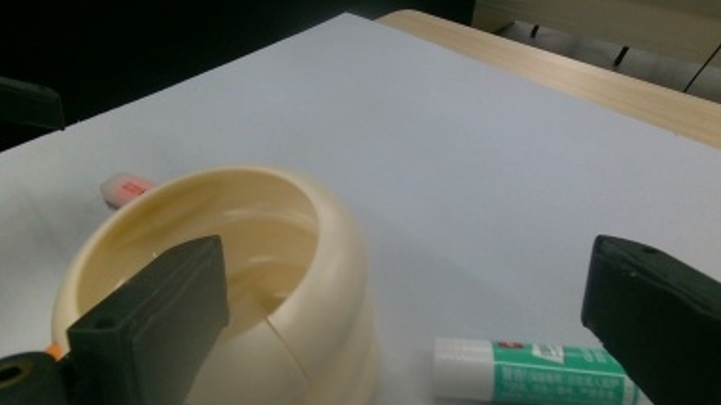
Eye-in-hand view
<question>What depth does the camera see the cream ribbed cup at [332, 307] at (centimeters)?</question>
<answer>About 12.1 centimeters.</answer>
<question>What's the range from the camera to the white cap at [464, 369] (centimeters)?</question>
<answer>About 17.4 centimeters.</answer>
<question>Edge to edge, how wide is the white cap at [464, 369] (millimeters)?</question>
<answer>About 24 millimeters.</answer>
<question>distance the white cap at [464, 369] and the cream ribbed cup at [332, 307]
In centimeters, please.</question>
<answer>About 8.3 centimeters.</answer>
